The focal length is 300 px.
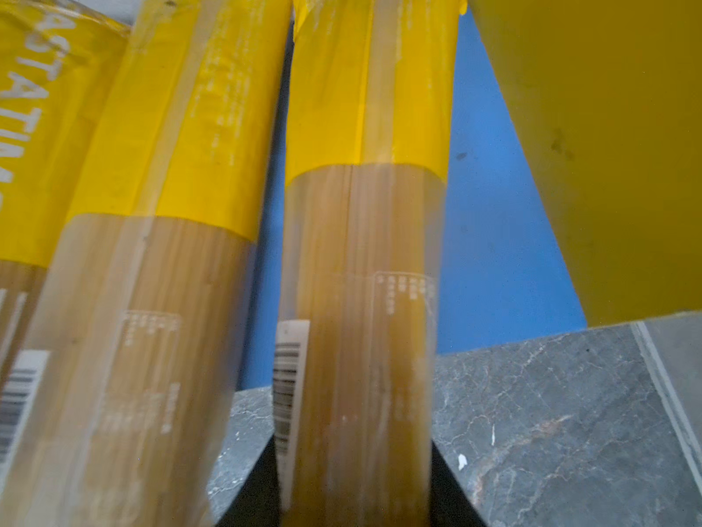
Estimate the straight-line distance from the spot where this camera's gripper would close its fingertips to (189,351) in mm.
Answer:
58

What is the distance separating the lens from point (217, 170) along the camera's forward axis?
4.73 inches

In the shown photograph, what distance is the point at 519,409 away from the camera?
255 millimetres

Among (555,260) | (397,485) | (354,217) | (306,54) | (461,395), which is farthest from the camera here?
(461,395)

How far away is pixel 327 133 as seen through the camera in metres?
0.10

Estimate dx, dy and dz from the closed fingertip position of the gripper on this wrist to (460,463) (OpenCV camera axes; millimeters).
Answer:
(91, 104, 149)

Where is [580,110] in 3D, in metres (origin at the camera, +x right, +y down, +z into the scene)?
(0.096, -0.060, 0.123)

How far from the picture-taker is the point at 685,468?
0.798 ft

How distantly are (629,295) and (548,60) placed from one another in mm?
104

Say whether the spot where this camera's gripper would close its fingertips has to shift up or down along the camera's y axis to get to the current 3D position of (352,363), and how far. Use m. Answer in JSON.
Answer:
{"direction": "up", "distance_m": 0.028}

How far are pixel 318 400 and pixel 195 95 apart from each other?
13.2 centimetres

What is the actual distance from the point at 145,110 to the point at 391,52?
0.350 ft

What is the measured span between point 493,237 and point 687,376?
27.8 cm

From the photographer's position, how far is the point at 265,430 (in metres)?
0.25

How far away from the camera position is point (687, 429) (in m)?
0.25

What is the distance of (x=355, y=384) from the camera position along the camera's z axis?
0.07 meters

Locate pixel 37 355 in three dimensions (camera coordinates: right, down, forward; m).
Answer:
(-0.099, 0.027, 0.093)

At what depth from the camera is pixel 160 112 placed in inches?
5.01

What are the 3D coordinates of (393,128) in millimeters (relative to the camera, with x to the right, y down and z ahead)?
(14, -41, 96)

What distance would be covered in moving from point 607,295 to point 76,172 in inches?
9.30

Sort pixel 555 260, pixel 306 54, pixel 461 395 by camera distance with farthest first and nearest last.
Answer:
pixel 461 395, pixel 555 260, pixel 306 54

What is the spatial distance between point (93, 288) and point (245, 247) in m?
0.05

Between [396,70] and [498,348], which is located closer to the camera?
[396,70]

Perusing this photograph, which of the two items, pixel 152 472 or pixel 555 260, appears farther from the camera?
pixel 555 260

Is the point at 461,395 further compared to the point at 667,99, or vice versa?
the point at 461,395

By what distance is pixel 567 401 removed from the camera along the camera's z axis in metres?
0.26

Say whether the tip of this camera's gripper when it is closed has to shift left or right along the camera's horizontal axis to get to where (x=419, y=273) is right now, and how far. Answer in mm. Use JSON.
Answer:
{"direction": "right", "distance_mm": 19}
